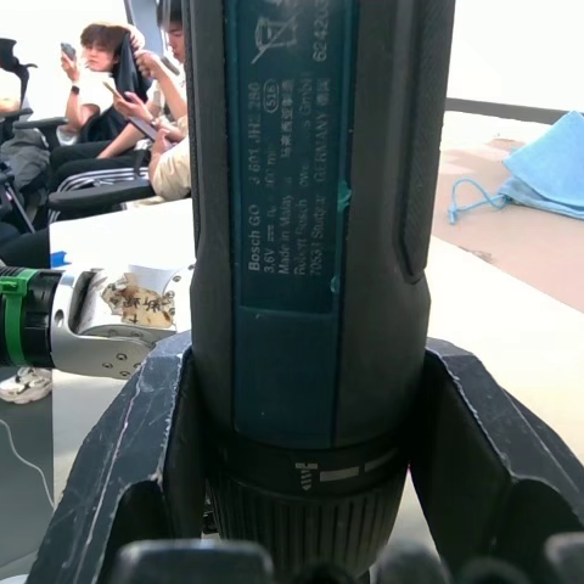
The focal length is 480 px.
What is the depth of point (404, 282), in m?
0.063
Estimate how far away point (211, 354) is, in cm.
7.0
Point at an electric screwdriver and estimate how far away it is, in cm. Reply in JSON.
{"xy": [318, 97], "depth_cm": 5.6}
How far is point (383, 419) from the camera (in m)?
0.069
